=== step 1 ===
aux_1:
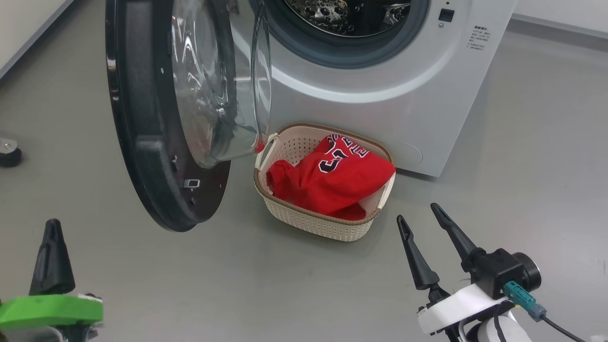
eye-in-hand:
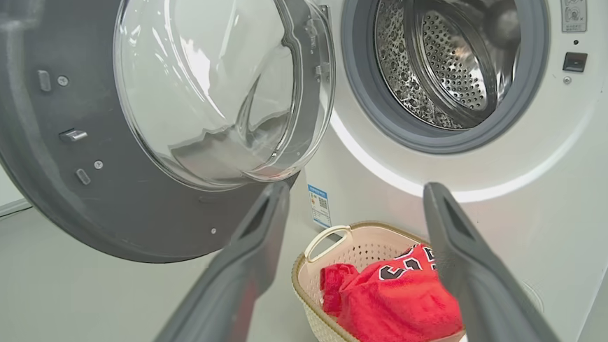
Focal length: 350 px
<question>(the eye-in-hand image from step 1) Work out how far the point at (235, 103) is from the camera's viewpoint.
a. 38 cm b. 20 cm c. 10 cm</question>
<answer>a</answer>
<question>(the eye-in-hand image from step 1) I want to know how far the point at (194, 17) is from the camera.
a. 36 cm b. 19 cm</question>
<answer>a</answer>
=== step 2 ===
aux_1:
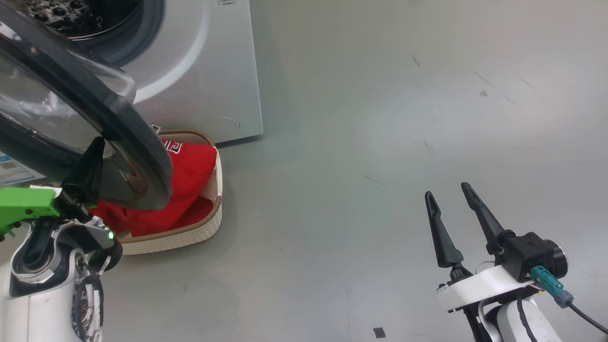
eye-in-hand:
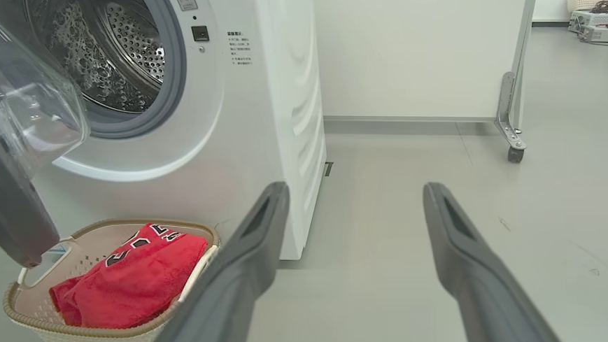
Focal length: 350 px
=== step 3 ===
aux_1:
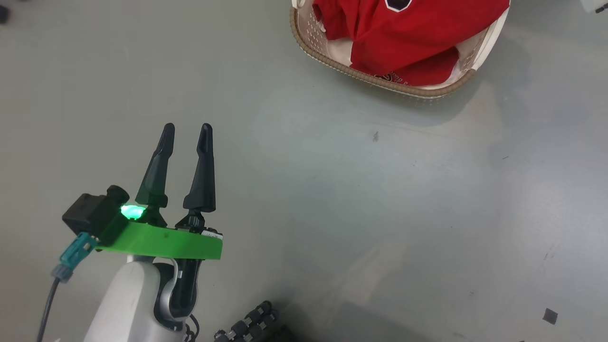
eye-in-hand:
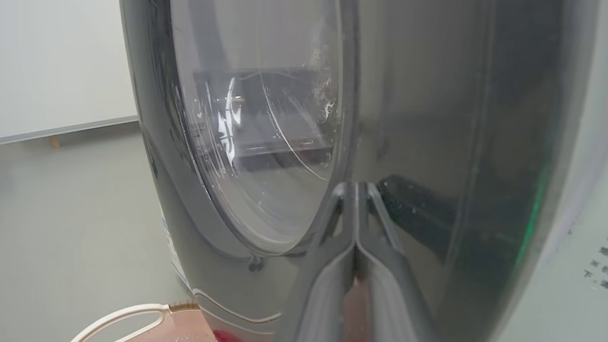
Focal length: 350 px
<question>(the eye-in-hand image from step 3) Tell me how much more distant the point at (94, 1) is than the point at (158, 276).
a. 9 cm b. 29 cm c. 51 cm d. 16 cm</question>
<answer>b</answer>
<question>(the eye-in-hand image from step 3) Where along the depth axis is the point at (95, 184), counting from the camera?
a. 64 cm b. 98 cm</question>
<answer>b</answer>
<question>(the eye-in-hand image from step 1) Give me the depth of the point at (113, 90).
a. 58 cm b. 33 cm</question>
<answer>b</answer>
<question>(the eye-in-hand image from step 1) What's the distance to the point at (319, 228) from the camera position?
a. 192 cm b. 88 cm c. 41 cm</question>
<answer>b</answer>
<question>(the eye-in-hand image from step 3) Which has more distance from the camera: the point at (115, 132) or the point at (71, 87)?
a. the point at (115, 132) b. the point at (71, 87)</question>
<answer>a</answer>
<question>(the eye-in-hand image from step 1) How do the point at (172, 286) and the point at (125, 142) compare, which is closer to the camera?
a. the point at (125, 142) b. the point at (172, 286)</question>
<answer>a</answer>
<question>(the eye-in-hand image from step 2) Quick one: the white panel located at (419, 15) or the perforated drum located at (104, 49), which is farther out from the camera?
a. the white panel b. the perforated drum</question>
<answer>a</answer>
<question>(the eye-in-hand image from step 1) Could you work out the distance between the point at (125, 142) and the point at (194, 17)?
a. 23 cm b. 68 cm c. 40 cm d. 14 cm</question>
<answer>d</answer>
